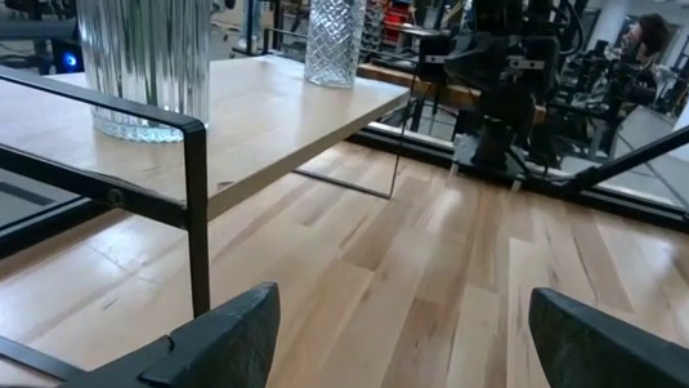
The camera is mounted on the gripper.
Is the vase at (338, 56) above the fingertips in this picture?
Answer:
Yes.
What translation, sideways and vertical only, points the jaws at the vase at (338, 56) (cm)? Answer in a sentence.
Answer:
For a straight-on approach to the vase at (338, 56), shift the end effector 5 cm to the left and 8 cm up.
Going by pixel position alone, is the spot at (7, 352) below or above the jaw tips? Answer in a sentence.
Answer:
The spot at (7, 352) appears below the jaw tips in the shot.
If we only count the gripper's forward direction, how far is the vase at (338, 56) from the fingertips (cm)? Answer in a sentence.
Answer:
Along the gripper's pointing direction, the vase at (338, 56) lies ahead of the fingertips by 38 cm.
